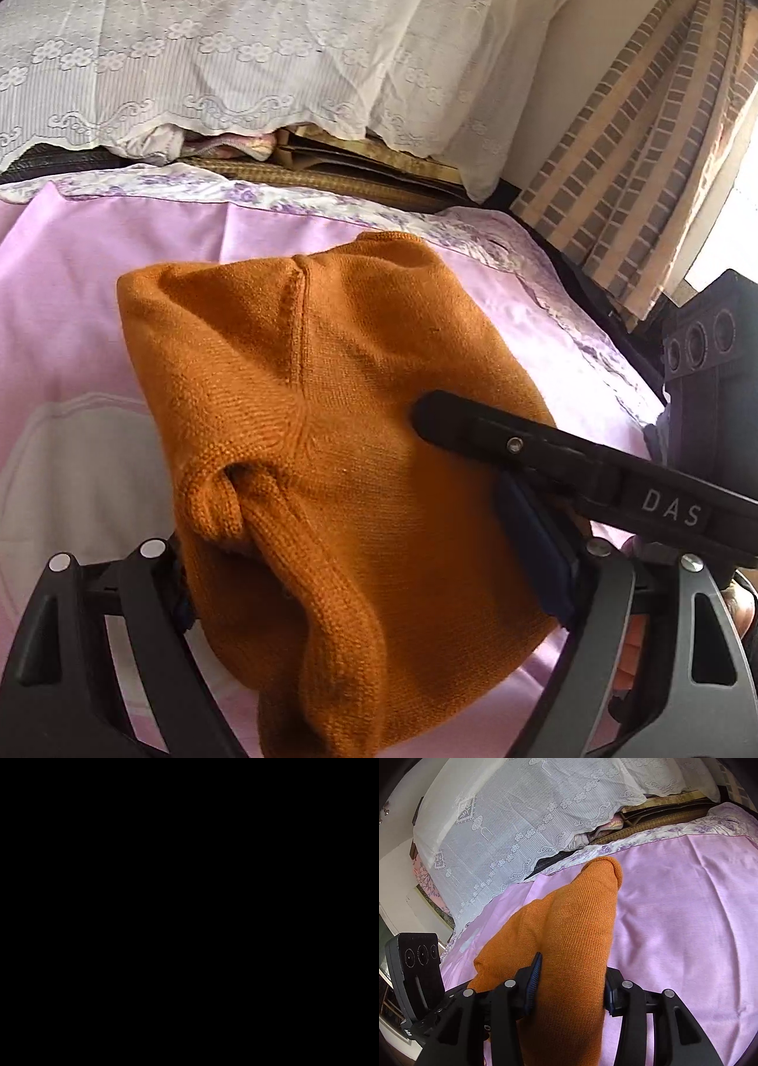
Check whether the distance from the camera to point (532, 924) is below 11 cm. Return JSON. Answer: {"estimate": false}
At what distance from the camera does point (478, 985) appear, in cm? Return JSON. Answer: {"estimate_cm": 12.2}
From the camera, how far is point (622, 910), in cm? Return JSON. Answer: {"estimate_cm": 23.1}
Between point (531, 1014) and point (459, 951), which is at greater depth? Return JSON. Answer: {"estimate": "point (459, 951)"}
